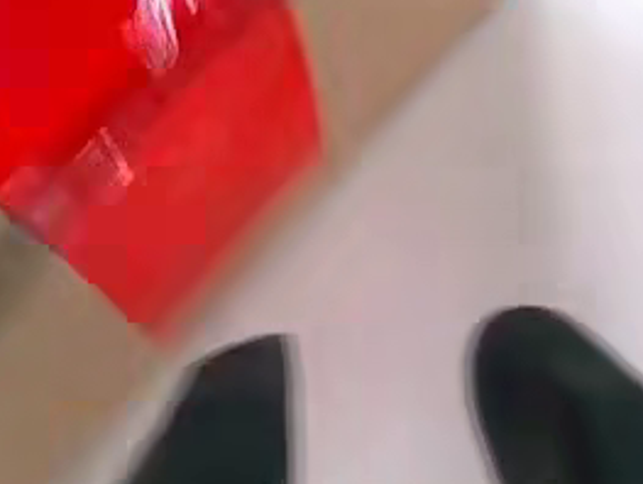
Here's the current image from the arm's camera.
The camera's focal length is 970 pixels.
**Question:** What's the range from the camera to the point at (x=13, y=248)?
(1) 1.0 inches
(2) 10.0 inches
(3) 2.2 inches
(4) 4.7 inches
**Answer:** (4)

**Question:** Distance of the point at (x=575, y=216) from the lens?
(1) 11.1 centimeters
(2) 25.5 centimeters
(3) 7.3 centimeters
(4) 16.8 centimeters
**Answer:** (4)

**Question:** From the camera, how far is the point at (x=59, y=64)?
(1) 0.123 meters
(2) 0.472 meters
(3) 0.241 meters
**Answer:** (1)

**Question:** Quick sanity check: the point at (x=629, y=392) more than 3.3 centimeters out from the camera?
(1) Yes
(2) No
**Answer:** (1)

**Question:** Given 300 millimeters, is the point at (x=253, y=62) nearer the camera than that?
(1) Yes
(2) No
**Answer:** (1)

